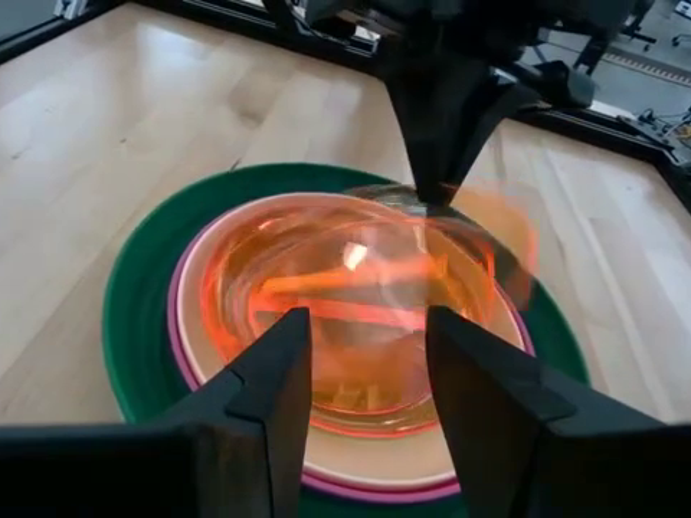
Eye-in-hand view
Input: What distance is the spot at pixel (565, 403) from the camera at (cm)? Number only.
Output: 6.4
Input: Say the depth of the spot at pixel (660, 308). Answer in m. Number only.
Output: 0.390
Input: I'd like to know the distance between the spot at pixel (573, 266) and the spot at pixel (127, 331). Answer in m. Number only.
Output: 0.350
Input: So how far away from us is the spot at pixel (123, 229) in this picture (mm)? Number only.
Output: 292
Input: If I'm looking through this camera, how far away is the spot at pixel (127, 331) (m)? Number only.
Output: 0.206
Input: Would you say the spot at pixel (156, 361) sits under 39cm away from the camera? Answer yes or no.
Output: Yes.
